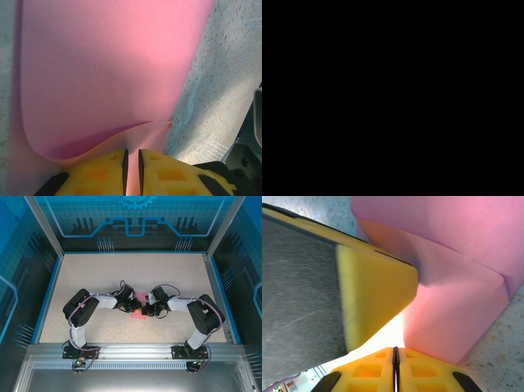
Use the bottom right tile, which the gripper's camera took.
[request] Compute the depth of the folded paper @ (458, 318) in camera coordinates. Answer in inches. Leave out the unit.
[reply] 2.9
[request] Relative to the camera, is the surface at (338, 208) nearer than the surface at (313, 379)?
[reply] Yes.
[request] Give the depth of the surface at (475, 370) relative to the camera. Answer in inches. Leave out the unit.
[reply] 3.0
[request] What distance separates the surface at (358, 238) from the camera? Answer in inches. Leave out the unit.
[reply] 4.2
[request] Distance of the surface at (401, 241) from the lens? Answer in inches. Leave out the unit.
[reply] 3.3
